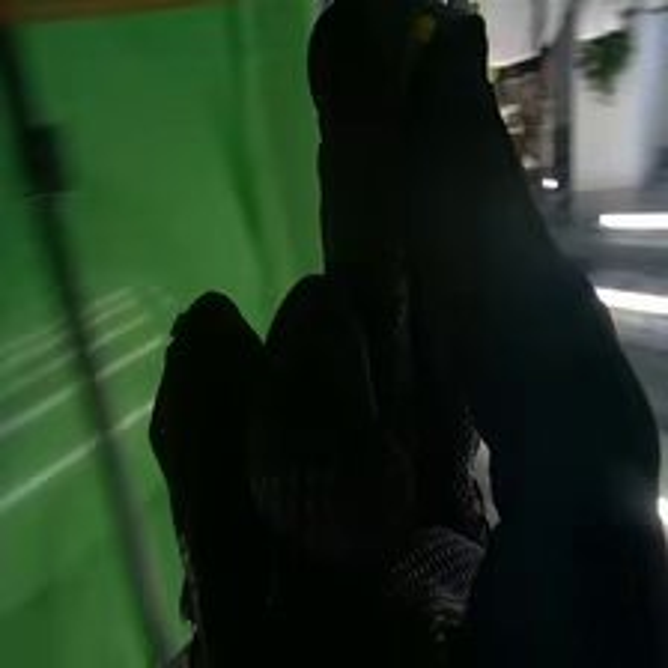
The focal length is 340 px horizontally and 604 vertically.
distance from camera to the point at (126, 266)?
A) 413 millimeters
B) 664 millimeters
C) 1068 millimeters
C

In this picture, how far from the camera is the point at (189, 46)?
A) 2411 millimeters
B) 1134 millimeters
B

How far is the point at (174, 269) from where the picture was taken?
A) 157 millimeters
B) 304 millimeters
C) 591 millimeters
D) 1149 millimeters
D

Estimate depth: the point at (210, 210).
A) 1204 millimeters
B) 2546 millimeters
A

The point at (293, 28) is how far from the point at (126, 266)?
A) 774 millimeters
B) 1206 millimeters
A

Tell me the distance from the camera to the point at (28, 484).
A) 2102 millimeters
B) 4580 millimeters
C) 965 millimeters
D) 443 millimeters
C

